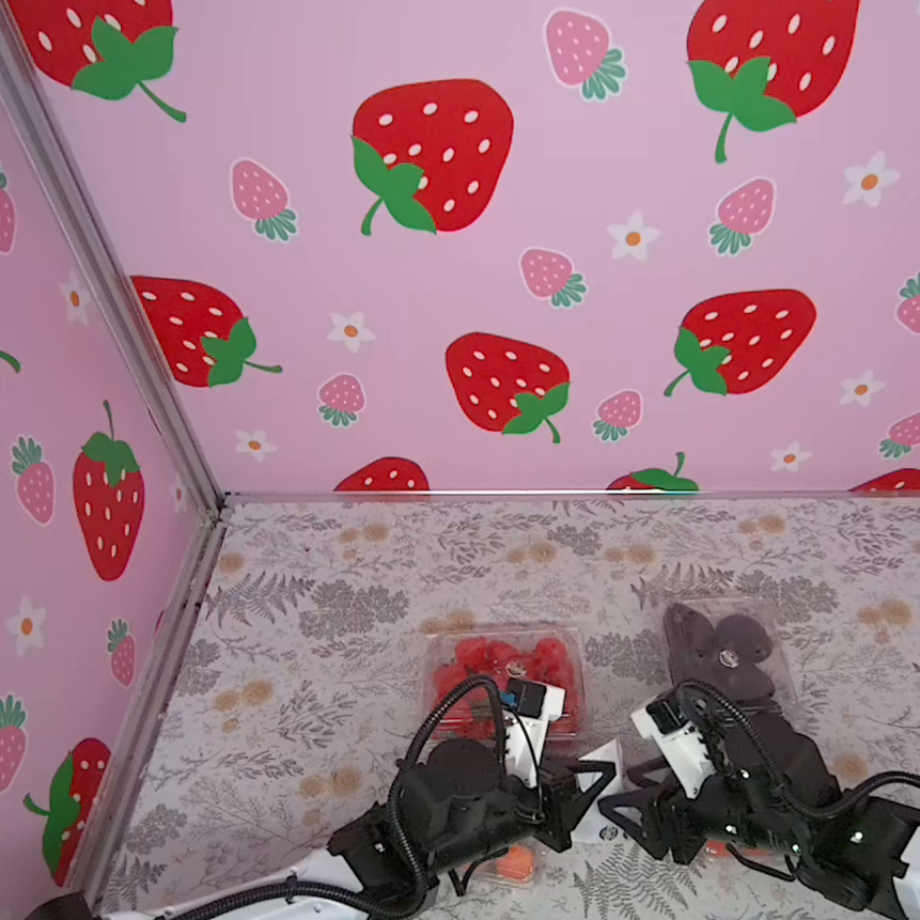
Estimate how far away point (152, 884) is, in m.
0.863
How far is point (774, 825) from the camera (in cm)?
65.4
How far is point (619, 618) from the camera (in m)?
1.096
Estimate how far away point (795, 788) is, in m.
0.603
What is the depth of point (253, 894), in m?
0.517
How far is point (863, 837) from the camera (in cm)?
60.2
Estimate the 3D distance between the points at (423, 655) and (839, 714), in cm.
54.8
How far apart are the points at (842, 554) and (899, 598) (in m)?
0.105
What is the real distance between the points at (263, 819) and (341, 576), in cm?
36.5
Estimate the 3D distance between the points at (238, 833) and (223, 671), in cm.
23.1
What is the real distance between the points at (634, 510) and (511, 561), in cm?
22.0
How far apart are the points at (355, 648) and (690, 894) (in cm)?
53.0
